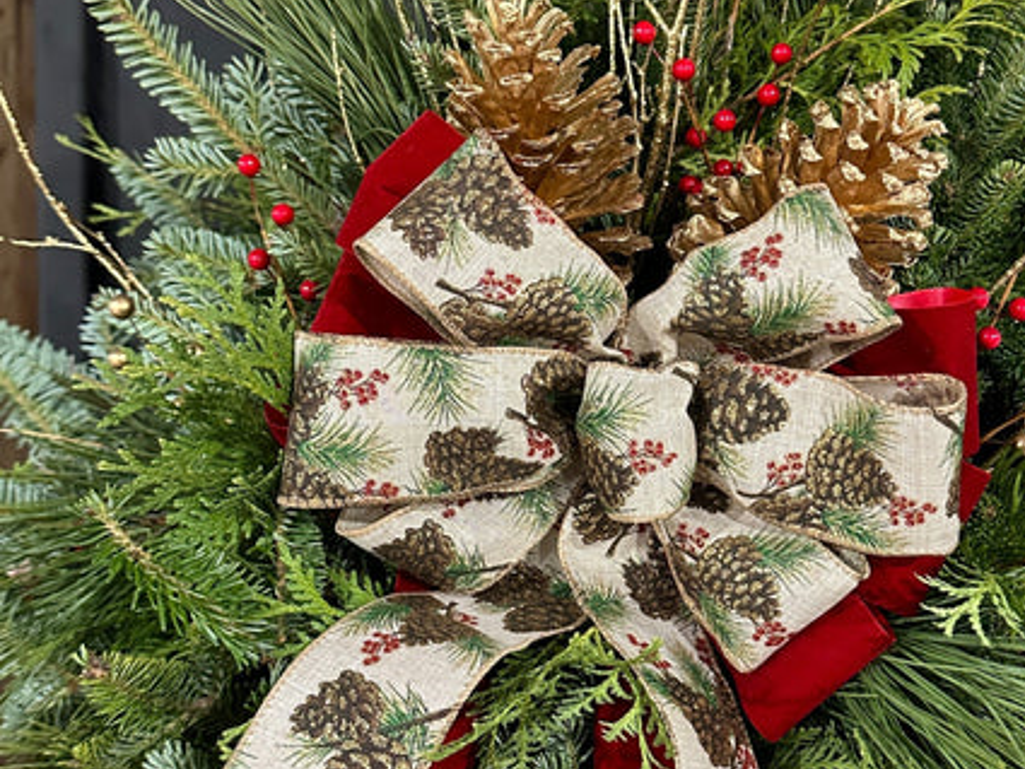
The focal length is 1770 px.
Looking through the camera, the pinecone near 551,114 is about 678 mm away.
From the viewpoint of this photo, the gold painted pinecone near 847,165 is 690 mm away.
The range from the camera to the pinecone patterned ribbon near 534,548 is 716 mm.
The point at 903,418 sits 658 mm from the camera.
